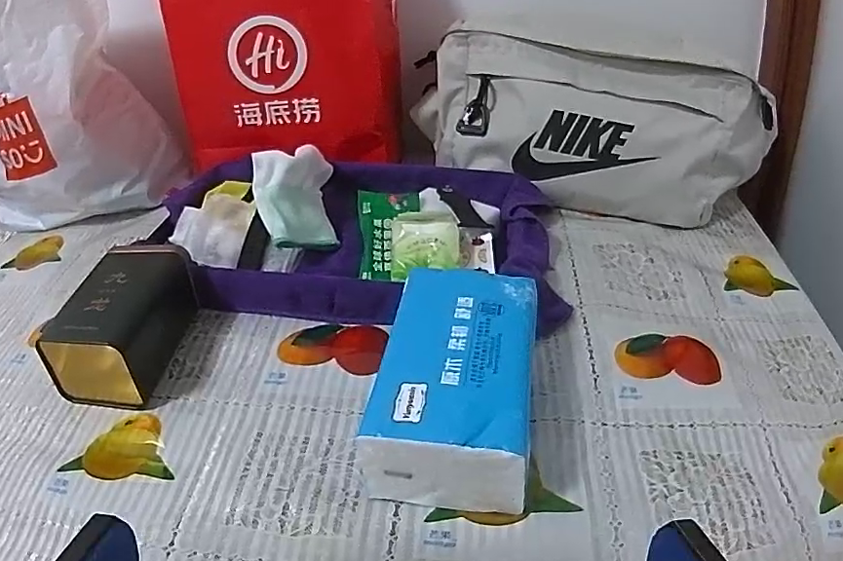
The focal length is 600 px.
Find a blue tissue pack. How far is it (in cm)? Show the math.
Pixel: (448, 414)
Edge pixels: (374, 381), (529, 396)
Apparent size = √((529 − 374)² + (396 − 381)²) = 156 px
Real size ≈ 8.5 cm
Distance from the camera = focal length × real size ÷ apparent size = 600 × 8.5 ÷ 156 = 32.7 cm
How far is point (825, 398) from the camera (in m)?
0.365
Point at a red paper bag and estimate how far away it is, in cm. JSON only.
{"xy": [281, 35], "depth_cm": 52.8}
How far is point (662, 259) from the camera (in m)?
0.505
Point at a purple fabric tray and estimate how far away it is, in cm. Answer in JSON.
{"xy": [324, 286], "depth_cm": 44.4}
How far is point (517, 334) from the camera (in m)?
0.350
